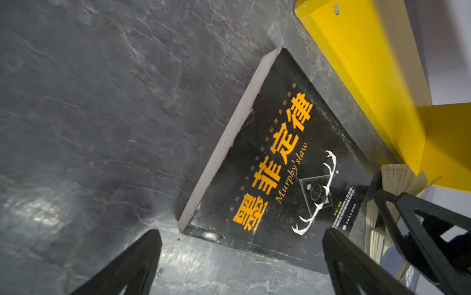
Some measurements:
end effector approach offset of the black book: 0.059 meters.
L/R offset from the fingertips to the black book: Right 0.045 meters.
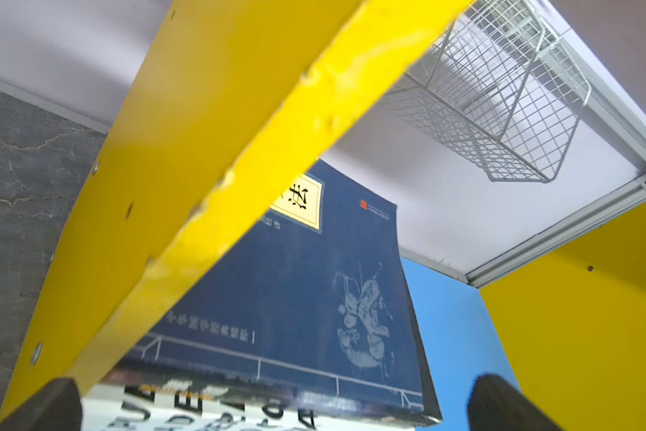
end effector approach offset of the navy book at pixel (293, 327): 0.089 meters.
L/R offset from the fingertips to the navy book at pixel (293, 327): Right 0.015 meters.
